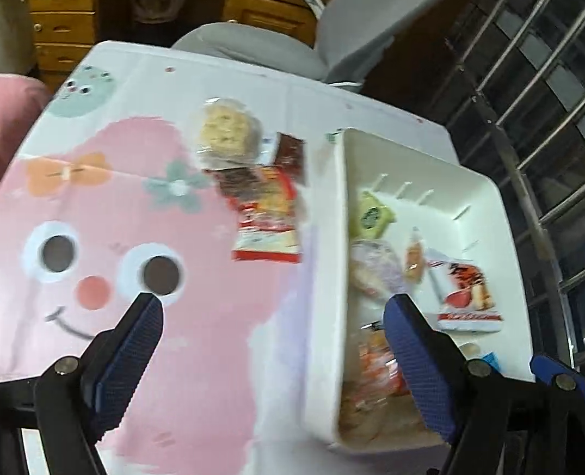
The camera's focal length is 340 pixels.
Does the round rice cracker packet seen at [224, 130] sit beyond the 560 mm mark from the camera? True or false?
false

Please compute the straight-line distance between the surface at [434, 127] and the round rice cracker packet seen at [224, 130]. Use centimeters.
42.2 cm

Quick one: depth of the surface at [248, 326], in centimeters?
31.3 cm

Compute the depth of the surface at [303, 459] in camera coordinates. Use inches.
10.5 in

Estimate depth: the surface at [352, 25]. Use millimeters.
634 mm

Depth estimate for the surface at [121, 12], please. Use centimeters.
107.8 cm

